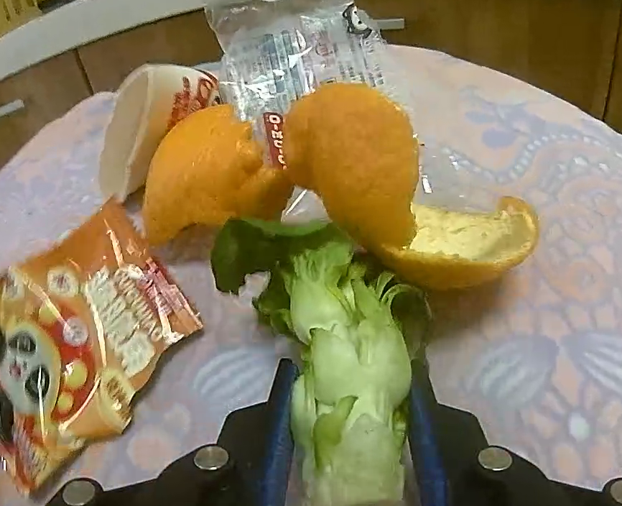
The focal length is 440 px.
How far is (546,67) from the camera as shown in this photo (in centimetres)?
37.9

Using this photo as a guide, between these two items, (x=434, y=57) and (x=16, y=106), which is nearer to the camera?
(x=434, y=57)

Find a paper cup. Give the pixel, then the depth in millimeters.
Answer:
[141,126], 203 millimeters

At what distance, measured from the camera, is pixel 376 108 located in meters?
0.124

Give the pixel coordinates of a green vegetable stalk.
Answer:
(353, 377)

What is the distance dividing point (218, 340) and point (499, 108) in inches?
8.41

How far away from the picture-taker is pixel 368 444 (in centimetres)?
9.1

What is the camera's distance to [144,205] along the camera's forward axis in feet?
0.655

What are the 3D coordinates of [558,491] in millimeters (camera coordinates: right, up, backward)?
(43, -42, -60)

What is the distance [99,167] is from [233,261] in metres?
0.139

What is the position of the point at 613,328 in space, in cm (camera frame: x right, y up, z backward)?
(11.5, -2.8, -13.9)

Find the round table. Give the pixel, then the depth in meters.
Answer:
(606, 318), 0.142 meters

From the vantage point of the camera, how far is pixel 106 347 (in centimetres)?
16.0

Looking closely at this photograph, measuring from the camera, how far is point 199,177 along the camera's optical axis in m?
0.182

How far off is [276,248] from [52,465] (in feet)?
0.412

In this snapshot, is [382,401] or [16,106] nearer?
[382,401]

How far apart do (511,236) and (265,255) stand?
7.8 centimetres

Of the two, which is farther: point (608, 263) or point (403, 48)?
point (403, 48)

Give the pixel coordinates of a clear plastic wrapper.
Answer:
[299,39]

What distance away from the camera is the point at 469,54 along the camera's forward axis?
38.8cm

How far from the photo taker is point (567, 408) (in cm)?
12.4
